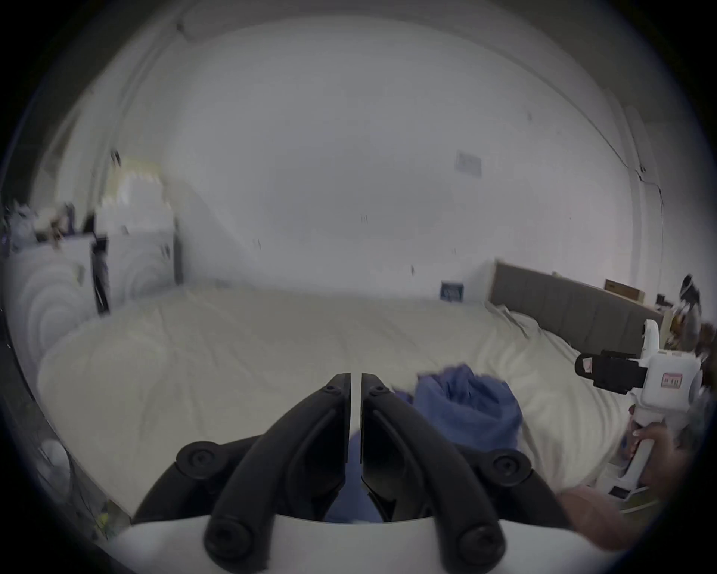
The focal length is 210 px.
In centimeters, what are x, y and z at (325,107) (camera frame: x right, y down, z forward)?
(-21.6, -116.0, 102.3)

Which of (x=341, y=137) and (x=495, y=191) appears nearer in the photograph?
(x=341, y=137)

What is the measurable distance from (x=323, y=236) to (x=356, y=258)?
9.12 inches

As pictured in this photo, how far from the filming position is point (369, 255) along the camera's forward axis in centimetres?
125.5

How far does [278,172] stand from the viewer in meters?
1.103

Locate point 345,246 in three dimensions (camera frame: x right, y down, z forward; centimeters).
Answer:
(-7.7, -24.7, 123.2)

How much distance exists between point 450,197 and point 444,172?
0.557ft

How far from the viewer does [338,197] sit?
3.832ft

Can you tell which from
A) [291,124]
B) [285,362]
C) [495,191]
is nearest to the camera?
[285,362]

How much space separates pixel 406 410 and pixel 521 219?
1816 millimetres

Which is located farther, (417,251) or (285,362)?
(417,251)

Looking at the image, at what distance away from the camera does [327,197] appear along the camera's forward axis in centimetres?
116.2

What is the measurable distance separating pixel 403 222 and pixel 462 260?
48.3 cm

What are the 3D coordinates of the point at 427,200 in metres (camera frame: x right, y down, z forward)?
(0.428, -0.543, 1.206)

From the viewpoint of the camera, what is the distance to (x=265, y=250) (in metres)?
1.200

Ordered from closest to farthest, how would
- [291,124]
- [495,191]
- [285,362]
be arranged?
[285,362], [291,124], [495,191]

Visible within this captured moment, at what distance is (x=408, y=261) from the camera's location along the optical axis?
1281 millimetres

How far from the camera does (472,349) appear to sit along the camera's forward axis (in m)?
0.637

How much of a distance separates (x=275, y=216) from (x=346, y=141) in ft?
2.085

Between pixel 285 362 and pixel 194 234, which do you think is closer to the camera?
pixel 285 362

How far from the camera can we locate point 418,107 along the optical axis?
41.49 inches

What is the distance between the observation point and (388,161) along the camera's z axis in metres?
1.137

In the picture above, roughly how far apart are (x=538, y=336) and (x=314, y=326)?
0.934 metres
